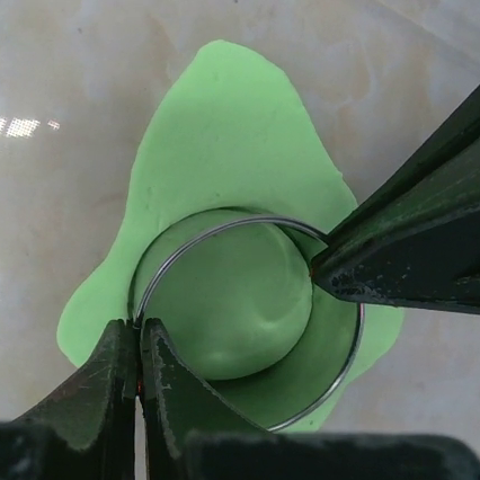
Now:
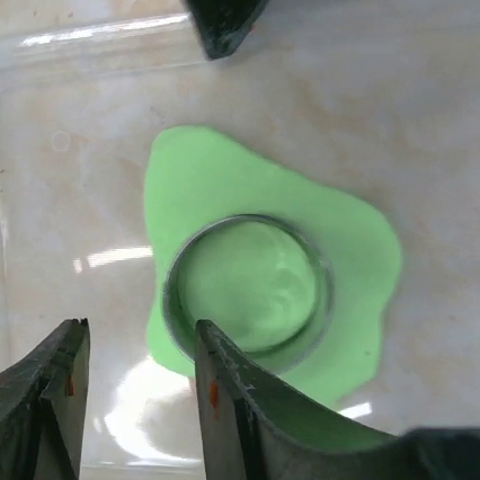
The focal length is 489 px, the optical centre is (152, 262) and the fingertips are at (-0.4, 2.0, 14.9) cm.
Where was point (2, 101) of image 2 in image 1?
out of view
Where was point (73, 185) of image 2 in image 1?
[60, 20]
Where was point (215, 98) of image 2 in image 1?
[314, 7]
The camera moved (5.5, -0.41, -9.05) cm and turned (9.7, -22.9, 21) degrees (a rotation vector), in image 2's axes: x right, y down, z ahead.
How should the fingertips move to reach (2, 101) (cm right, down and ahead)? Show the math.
Same point in image 1: out of view, so can't triangulate
Depth by eye ≈ 26.3 cm
Right of the camera = (x − centre x) × depth / focal length = (2 − 152) × 26.3 / 489 = -8.1 cm
Down from the camera = (y − centre y) × depth / focal length = (101 − 262) × 26.3 / 489 = -8.7 cm
Offset = (right, down, depth) − fingertips = (-8.1, -8.7, 26.3) − (-0.4, 2.0, 14.9) = (-7.7, -10.7, 11.4) cm
Between the fingers? no
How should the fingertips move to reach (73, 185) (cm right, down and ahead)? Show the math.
Same point in image 1: (60, 20)
Lens distortion: small
Without the rotation = (60, 20) rotated by (-9.7, 22.9, -21) degrees = (193, 129)
Parallax in x = 193 − 73 = 120 px
Pixels from centre = 193 − 152 = 41 px
Depth = (focal length × move right − pixels from centre × move ahead) / parallax = (489 × 5.5 − 41 × (-9.05)) / 120 = (2689.5 − (-371.05)) / 120 = 3060.55 / 120 = 25.5 cm
Right of the camera = (x − centre x) × depth / focal length = (73 − 152) × 25.5 / 489 = -4.1 cm
Down from the camera = (y − centre y) × depth / focal length = (185 − 262) × 25.5 / 489 = -4.0 cm
Offset = (right, down, depth) − fingertips = (-4.1, -4.0, 25.5) − (-0.4, 2.0, 14.9) = (-3.7, -6.0, 10.6) cm
Between the fingers? no
